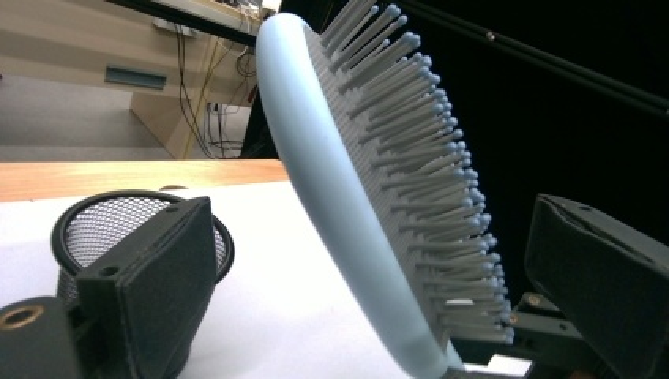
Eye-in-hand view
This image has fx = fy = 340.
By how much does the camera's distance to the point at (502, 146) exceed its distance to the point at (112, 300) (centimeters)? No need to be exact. 104 cm
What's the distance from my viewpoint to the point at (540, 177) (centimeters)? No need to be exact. 105 cm
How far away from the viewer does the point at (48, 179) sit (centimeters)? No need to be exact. 35 cm
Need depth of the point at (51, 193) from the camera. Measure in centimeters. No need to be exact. 34 cm
